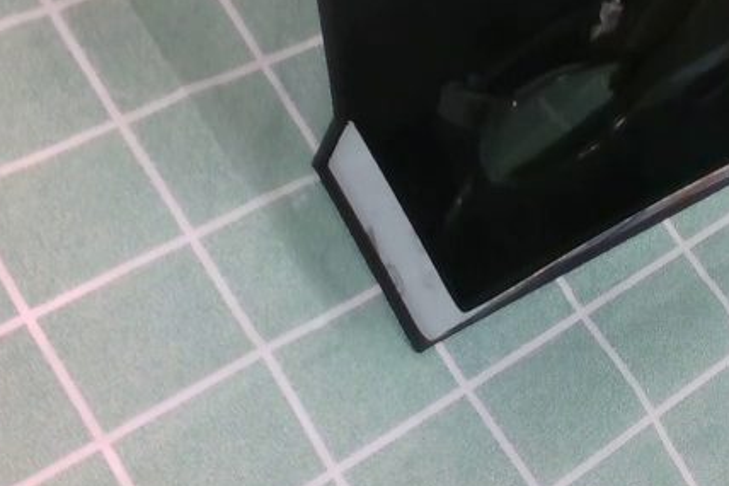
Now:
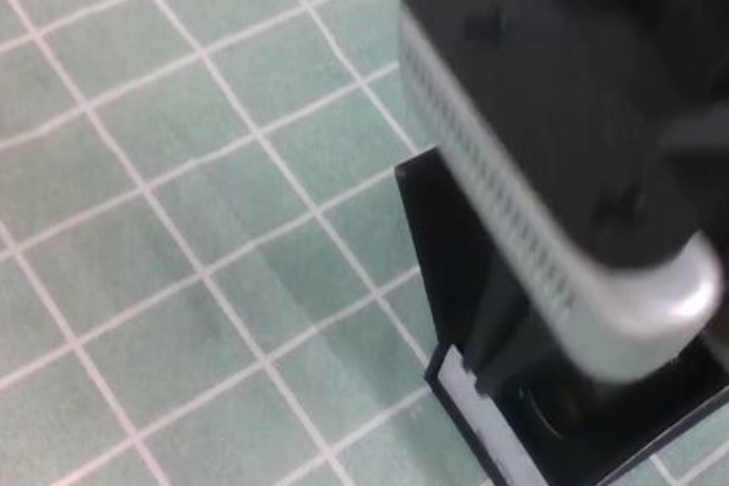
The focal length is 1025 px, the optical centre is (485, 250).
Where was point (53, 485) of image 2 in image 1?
out of view
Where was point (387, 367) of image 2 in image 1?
[269, 148]
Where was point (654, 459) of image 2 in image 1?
[561, 282]
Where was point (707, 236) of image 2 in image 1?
moved
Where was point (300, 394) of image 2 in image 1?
[162, 165]
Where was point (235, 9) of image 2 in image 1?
out of view
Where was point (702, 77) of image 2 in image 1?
moved
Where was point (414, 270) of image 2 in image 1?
[311, 40]
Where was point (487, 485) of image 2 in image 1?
[375, 291]
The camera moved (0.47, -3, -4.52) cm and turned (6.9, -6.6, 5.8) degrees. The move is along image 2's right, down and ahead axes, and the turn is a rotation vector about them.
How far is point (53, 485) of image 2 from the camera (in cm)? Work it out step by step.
Same point in image 1: out of view, so can't triangulate
Estimated depth ≈ 32.9 cm
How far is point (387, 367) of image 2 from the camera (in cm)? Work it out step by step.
Same point in image 1: (269, 148)
Lens distortion: small
Without the rotation = (269, 148) rotated by (-6.9, 6.6, -5.8) degrees = (388, 288)
Shift in y = 288 - 367 = -79 px
Pixels from centre = 288 - 250 = 38 px
Depth = (focal length × move down - pixels from centre × move ahead) / shift = (1025 × (-3) - 38 × (-4.52)) / (-79) = (-3075 - (-171.76)) / (-79) = -2903.24 / (-79) = 36.7 cm
